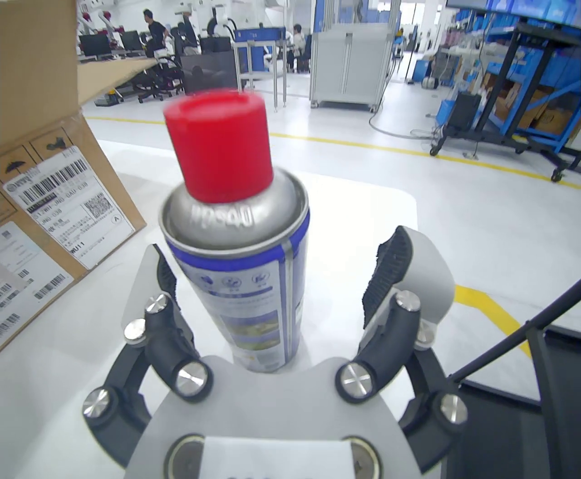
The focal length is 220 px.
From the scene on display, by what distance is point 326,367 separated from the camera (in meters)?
0.06

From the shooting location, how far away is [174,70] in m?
3.49

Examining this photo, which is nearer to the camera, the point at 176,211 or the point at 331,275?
the point at 176,211

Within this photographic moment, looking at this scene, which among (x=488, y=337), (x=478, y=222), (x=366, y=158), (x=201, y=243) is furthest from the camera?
(x=366, y=158)

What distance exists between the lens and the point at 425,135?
2169 mm

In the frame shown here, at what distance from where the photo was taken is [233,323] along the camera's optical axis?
10.5 cm

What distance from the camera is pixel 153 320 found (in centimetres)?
7.5

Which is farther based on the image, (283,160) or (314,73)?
(314,73)

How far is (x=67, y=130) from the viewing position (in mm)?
204

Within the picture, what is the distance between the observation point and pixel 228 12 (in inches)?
135.76

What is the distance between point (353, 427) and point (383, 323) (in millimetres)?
36

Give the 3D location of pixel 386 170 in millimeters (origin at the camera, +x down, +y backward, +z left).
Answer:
(-480, -1661, -807)

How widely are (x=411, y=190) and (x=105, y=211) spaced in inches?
64.05

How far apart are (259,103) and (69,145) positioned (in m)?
0.26

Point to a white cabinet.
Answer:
(345, 59)

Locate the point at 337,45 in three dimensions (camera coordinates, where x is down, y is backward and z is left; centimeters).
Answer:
(-229.0, -252.9, -66.3)

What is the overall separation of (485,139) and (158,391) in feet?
8.72

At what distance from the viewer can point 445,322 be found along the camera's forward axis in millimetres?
778
